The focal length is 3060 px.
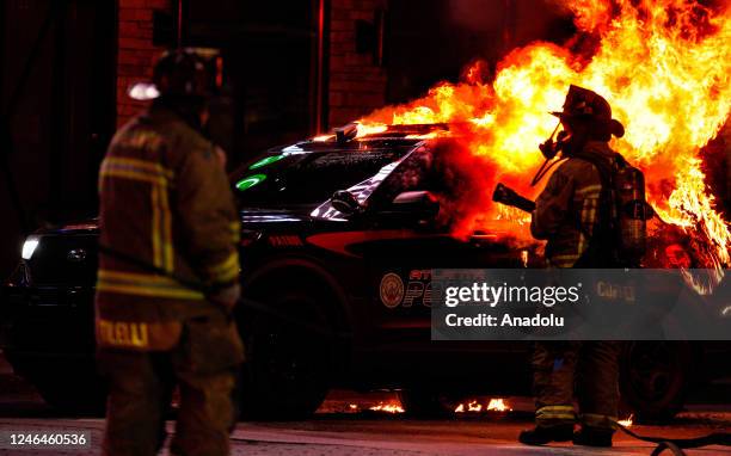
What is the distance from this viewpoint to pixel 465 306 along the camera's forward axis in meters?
18.0

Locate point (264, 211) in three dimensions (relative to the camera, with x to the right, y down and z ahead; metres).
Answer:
(-0.61, -0.10, 18.37)

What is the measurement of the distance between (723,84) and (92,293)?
173 inches

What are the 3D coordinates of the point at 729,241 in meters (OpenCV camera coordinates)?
(2.29, 0.09, 19.24)

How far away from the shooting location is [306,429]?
17.0 meters

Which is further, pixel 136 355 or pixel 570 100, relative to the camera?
pixel 570 100

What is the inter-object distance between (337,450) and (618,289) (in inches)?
109

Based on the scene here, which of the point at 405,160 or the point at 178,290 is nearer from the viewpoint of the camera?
the point at 178,290

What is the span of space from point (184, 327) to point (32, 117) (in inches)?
743

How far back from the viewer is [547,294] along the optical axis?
57.5 ft

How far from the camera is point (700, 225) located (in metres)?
18.8

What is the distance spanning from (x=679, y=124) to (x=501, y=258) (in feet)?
4.93

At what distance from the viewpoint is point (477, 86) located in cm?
2092

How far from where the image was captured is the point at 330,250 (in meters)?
17.9

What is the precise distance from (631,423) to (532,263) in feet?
5.31

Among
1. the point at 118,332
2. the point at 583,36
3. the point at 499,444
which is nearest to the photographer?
the point at 118,332

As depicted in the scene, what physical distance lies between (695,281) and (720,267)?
22 centimetres

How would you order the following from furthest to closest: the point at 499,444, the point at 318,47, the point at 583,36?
the point at 318,47
the point at 583,36
the point at 499,444

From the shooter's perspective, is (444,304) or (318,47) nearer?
(444,304)

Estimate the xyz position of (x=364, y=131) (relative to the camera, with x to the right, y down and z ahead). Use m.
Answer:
(0.00, -0.62, 19.64)

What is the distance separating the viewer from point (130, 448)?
10184 millimetres

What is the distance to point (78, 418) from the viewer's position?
17.8 meters

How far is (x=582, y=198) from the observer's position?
15.8m
